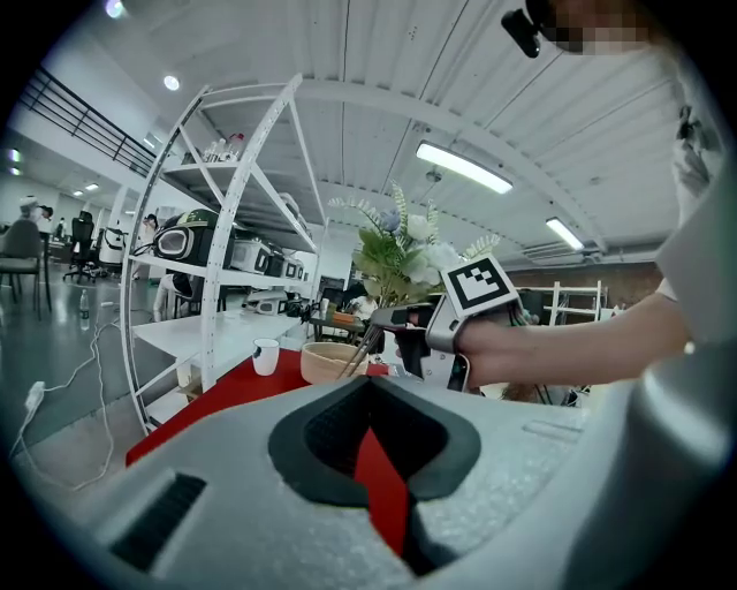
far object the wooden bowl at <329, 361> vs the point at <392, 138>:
point at <392, 138>
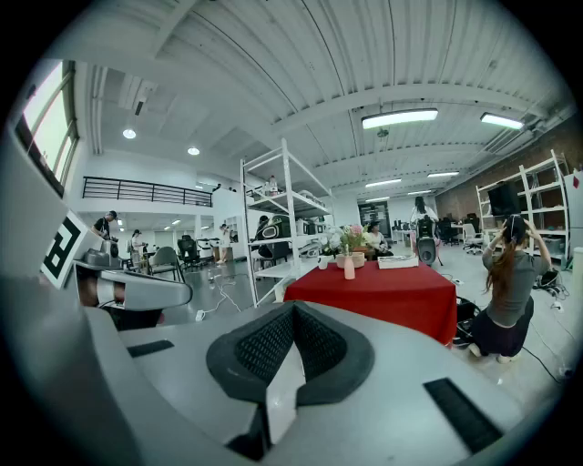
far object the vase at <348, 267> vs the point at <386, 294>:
vase at <348, 267>
